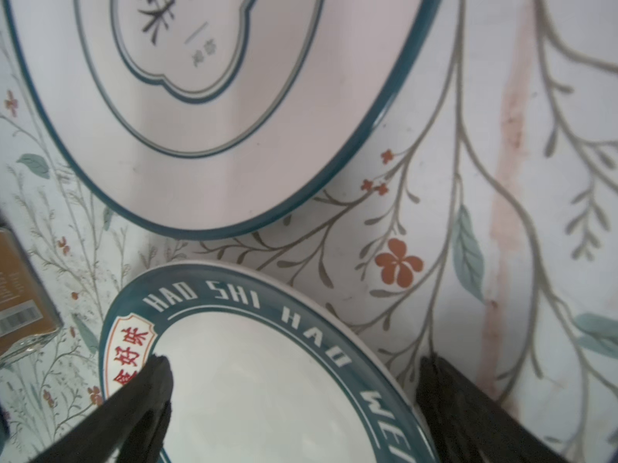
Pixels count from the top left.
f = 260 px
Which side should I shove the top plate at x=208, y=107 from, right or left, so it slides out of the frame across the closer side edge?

right

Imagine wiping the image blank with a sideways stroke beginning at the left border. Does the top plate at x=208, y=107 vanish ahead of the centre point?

yes

